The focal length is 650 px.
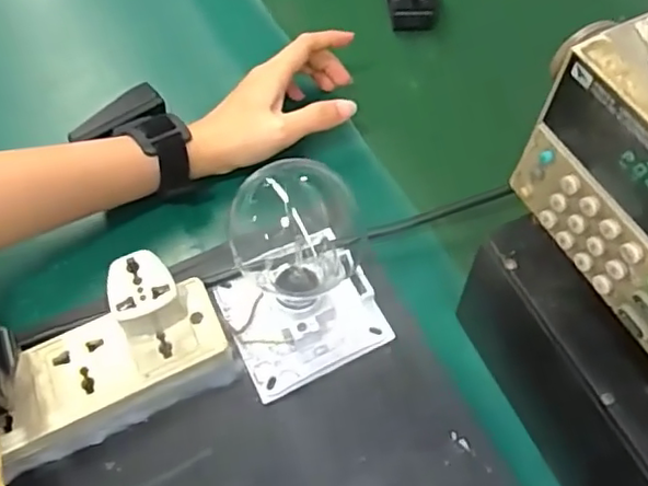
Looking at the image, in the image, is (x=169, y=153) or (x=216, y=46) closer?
(x=169, y=153)

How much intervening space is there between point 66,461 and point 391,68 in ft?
2.911

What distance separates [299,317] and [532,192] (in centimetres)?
15.7

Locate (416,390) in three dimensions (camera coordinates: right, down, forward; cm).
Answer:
(5.4, 8.5, 39.2)

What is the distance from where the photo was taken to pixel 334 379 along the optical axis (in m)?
0.395

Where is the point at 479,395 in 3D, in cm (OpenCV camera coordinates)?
(9.0, 8.7, 39.0)

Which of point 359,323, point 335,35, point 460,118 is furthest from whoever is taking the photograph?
point 460,118

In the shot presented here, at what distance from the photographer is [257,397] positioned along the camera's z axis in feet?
1.276

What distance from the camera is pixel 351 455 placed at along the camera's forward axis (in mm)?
376

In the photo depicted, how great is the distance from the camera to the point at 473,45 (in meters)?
1.075

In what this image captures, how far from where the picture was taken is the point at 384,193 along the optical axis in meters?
0.469

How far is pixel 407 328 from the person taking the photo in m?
0.407

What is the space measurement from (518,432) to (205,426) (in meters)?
0.177

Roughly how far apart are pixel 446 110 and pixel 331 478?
2.953 feet

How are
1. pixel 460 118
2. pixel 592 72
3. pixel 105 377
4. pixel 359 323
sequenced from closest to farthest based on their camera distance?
pixel 592 72 → pixel 105 377 → pixel 359 323 → pixel 460 118

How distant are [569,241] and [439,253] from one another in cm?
15.0

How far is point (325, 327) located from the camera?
1.330ft

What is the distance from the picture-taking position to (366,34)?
103.5 centimetres

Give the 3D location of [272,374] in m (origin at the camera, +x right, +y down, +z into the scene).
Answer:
(-0.031, 0.077, 0.393)

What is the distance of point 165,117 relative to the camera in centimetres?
42.2

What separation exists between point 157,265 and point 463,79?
876 millimetres

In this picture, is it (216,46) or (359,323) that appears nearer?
(359,323)

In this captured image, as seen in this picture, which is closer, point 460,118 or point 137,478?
point 137,478
